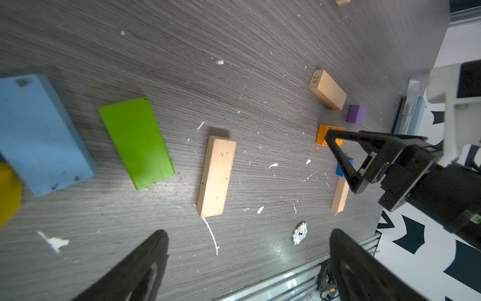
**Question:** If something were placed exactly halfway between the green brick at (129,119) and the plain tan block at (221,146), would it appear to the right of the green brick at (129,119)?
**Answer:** yes

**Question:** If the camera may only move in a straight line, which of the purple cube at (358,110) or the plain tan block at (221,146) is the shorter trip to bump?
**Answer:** the plain tan block

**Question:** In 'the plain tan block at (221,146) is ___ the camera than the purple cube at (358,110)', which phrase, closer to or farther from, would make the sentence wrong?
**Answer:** farther from

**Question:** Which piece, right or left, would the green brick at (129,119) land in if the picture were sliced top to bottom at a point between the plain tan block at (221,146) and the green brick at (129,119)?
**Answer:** left

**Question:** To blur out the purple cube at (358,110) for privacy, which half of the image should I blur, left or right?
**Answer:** right

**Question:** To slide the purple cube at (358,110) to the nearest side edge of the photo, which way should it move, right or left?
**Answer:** right

